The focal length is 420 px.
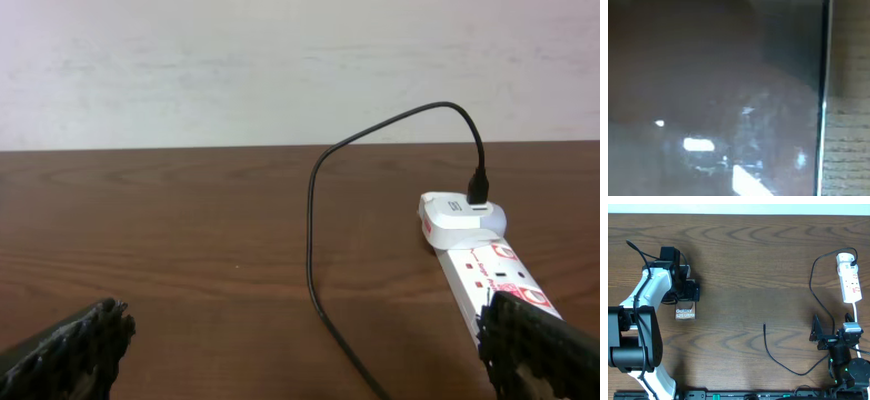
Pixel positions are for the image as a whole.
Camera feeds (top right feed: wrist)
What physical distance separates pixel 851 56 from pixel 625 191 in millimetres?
73

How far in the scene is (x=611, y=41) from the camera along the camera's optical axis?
10.3 cm

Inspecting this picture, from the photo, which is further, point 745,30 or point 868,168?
point 868,168

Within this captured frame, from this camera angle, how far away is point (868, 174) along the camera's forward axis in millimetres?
131

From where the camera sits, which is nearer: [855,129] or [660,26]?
[660,26]

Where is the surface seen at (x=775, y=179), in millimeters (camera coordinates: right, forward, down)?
(10, 126, 24)

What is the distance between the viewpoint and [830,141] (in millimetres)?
124

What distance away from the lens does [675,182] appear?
4.75 inches

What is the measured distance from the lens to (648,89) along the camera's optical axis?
11.0 cm

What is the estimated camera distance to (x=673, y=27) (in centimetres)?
10.4

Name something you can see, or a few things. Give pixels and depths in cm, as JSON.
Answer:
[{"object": "phone", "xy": [674, 41], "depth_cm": 10.6}]

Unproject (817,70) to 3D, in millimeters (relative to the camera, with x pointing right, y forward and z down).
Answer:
(21, 115, -8)

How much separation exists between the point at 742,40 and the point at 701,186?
44 mm

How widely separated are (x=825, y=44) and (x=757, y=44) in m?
0.018

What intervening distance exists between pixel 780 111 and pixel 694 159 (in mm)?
27

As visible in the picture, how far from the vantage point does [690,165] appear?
120mm

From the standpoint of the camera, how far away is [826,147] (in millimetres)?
125
